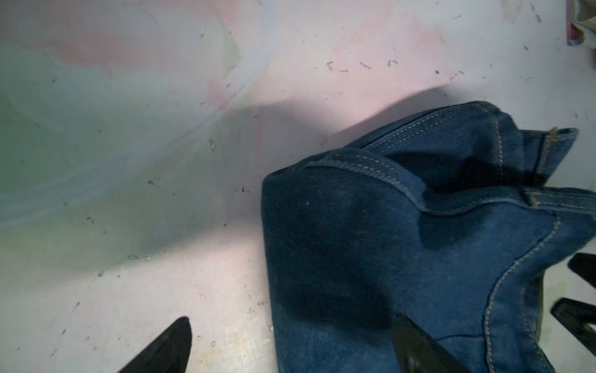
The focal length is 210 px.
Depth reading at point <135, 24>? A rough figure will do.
14 cm

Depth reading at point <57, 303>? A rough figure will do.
13 cm

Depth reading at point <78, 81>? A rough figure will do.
13 cm

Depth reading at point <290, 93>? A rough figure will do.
16 cm

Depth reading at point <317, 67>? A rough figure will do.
16 cm

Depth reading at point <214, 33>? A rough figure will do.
15 cm

